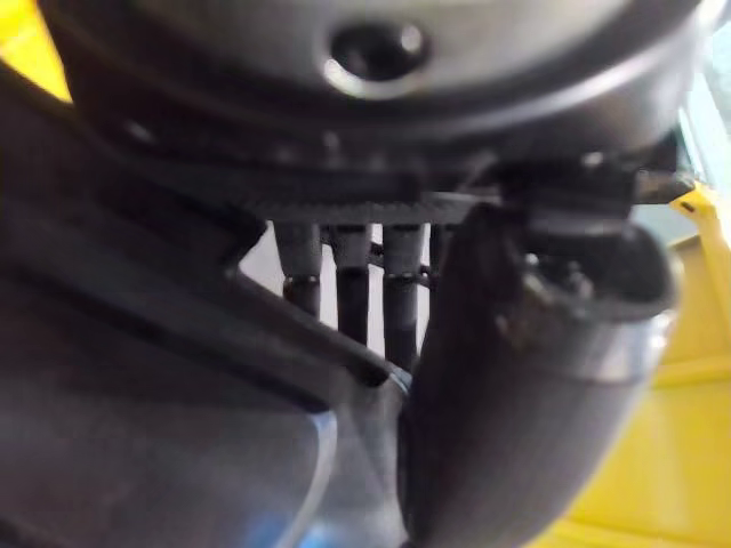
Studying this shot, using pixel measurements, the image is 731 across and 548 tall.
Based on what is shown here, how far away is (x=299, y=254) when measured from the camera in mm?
122

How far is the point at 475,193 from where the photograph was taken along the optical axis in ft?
0.180

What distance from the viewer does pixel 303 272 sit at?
12.8cm

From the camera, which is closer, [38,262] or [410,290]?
[38,262]

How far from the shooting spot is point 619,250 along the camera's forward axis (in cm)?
4.8

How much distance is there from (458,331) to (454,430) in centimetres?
1.8

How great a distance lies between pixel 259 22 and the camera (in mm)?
41

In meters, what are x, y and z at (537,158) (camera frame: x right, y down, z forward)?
(0.022, -0.019, 0.049)

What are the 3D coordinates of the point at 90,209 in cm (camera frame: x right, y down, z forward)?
(-5.3, -1.6, 6.3)

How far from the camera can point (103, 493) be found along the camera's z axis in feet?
0.261

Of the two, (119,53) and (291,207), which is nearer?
(119,53)

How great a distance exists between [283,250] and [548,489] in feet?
0.332

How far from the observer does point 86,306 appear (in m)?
0.080

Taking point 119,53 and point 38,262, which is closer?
point 119,53

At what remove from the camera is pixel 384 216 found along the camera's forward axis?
7.3 centimetres

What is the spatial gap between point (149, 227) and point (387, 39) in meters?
0.057
